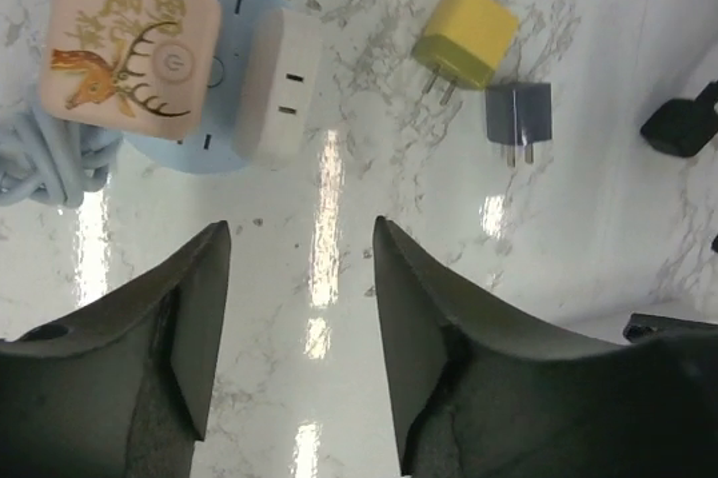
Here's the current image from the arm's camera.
Held up as a printed transparency and seen from its reverse side, which side of the golden deer would the plug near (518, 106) be on, right or left? Answer in JSON.
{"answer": "left"}
If this photo were converted to a disparity image with closer points shown lighter, which would be darker, the plug or the golden deer? Answer in JSON.
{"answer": "the plug"}
In a depth visualization where nearer surfaces are drawn brighter, which would appear darker, the golden deer or the plug? Answer in JSON.
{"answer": "the plug"}
If you traced a finger across the picture starting from its right side, would it hit the golden deer after the plug? Answer in JSON.
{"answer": "yes"}
